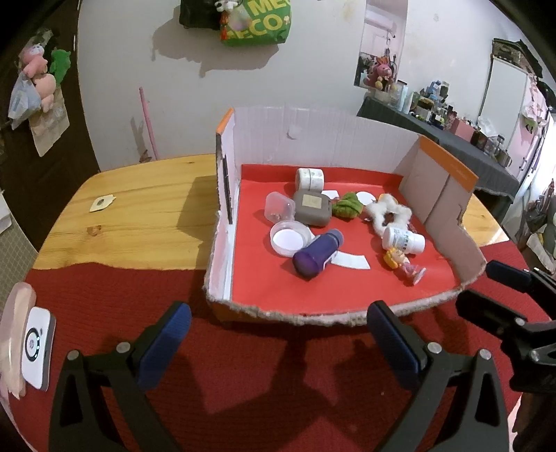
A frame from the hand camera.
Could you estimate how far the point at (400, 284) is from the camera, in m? 0.19 m
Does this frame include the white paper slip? Yes
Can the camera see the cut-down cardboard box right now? Yes
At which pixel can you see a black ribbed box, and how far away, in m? The camera can't see the black ribbed box from here.
